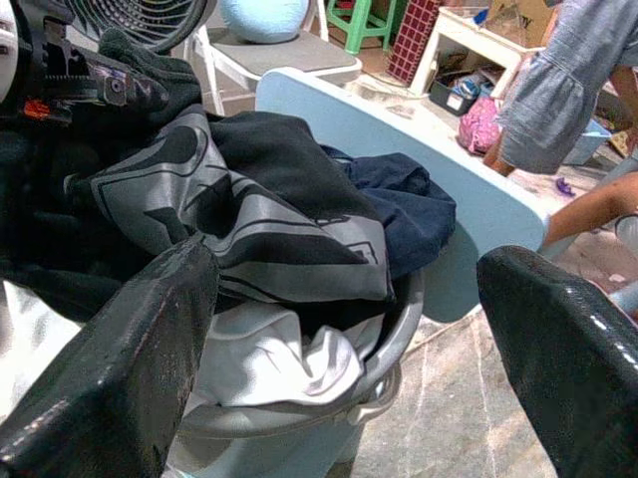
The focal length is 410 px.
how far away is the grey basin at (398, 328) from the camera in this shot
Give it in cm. 32.1 cm
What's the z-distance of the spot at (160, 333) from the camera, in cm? 6.7 cm
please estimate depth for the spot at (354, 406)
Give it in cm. 28.0 cm
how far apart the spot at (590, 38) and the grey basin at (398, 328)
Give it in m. 1.106 m
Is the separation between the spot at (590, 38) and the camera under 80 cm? no
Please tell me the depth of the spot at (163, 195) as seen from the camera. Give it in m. 0.225 m
